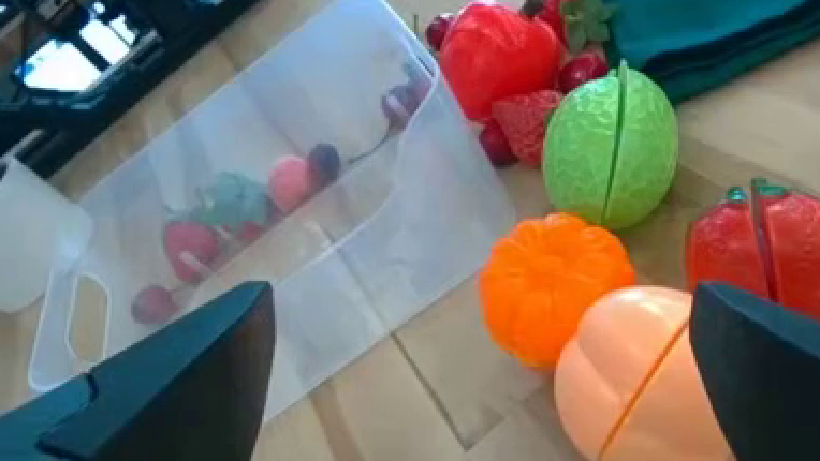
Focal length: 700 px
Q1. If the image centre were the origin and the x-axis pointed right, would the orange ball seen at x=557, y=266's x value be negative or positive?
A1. positive

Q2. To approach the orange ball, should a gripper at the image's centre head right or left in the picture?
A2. right

